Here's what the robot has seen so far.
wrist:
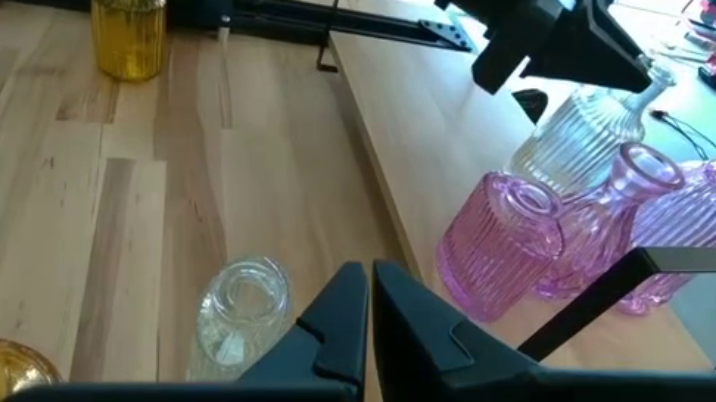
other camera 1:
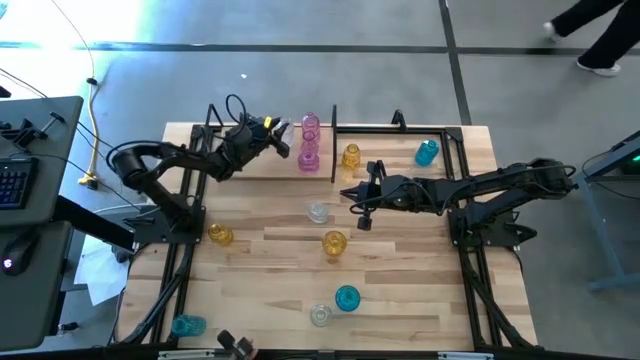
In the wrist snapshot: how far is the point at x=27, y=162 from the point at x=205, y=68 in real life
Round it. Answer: 8 in
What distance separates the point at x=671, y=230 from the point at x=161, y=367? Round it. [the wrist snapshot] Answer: 12 in
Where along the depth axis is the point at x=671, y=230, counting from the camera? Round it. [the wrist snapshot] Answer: 11 in
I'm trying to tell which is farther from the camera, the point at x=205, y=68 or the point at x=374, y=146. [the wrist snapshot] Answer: the point at x=205, y=68
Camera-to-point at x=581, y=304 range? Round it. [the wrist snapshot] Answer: 8 in
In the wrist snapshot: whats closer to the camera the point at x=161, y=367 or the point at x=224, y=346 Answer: the point at x=224, y=346
